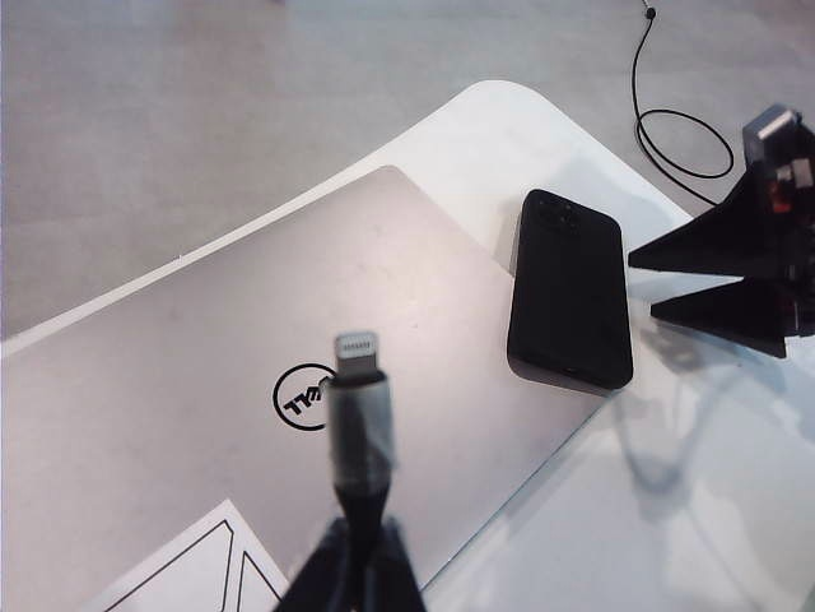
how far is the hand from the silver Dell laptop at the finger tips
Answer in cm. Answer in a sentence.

I'd put it at 24.3 cm.

